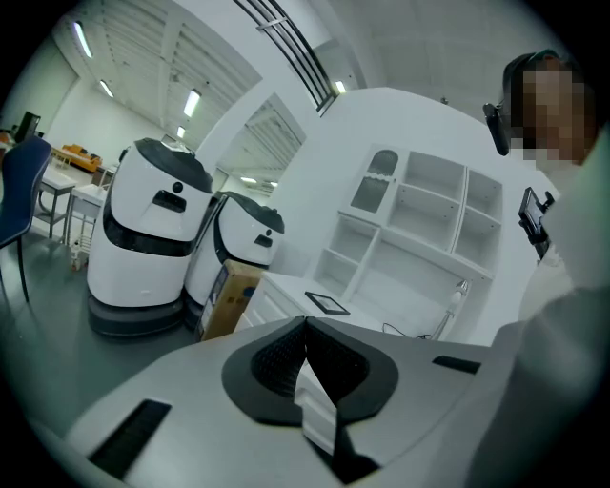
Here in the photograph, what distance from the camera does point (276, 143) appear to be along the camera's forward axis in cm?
247.9

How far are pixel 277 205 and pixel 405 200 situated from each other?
4.212 feet

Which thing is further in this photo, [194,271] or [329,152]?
[329,152]

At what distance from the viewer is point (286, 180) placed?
1.70 meters

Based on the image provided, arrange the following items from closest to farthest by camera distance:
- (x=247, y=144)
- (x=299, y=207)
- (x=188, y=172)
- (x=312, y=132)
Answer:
(x=188, y=172), (x=299, y=207), (x=312, y=132), (x=247, y=144)

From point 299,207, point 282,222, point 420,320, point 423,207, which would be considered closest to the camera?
point 420,320

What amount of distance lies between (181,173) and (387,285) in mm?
1309

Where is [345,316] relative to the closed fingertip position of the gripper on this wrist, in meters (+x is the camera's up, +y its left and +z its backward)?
(-0.273, -0.182, -0.496)

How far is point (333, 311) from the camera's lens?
563mm

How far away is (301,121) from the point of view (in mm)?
1594

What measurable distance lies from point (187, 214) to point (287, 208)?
104.6 centimetres

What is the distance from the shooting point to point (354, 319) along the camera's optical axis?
2.051 ft

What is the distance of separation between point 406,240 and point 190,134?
622.5cm

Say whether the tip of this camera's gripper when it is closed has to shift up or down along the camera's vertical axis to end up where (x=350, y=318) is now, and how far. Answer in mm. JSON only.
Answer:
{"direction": "down", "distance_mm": 285}

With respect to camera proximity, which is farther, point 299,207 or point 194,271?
point 299,207

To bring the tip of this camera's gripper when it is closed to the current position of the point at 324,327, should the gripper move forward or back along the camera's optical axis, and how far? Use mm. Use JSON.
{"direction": "back", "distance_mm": 19}

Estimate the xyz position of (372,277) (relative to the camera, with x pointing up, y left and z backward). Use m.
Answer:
(-0.223, -0.470, -0.928)

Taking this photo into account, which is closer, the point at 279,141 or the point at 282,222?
the point at 282,222

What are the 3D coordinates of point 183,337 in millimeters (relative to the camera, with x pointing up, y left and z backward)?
(-626, 814, -705)

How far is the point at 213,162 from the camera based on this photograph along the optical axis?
115.7 cm

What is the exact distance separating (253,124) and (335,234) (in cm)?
258.2

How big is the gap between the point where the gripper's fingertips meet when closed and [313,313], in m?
0.42

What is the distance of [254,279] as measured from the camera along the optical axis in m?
0.73

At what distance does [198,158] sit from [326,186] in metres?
1.26

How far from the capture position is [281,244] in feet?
4.72

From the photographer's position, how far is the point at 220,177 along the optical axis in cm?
554.8

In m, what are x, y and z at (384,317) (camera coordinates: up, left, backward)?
(-0.472, -0.525, -0.811)
